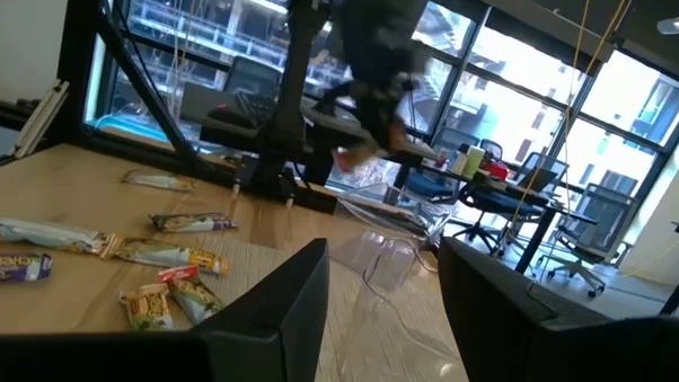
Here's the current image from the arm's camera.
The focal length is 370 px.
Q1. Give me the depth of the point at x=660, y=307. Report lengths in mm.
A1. 3683

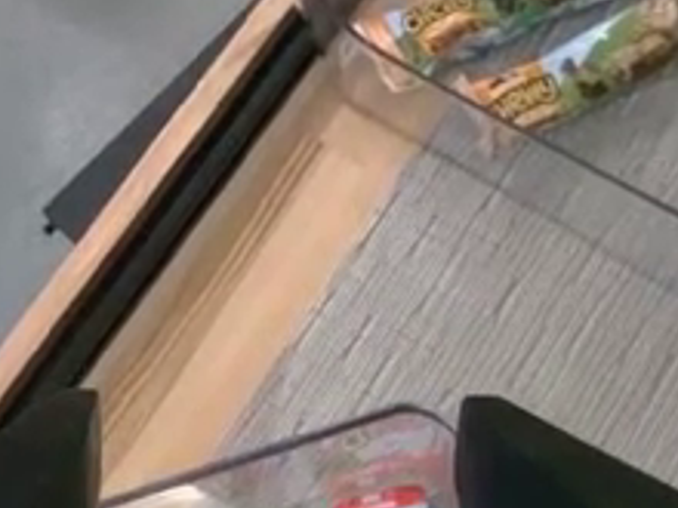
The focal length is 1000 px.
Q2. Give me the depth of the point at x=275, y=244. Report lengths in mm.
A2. 467

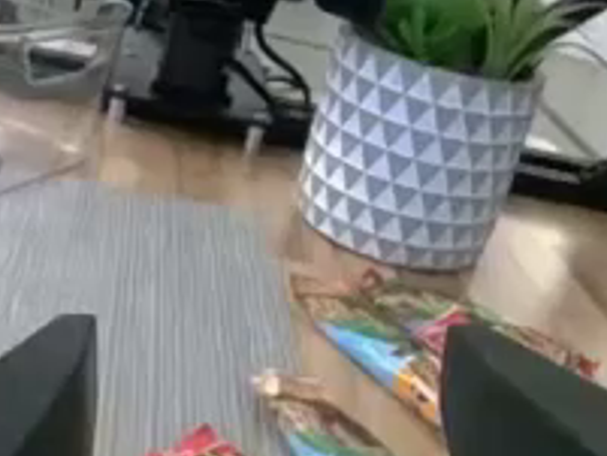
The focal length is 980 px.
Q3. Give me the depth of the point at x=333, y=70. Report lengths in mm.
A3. 624

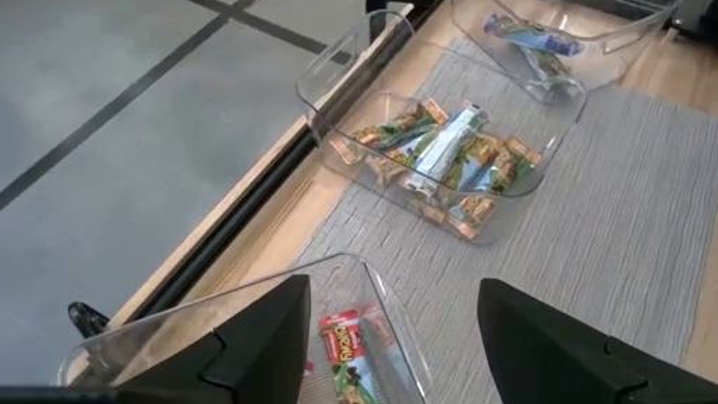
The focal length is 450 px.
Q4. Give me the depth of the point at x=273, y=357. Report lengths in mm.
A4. 75

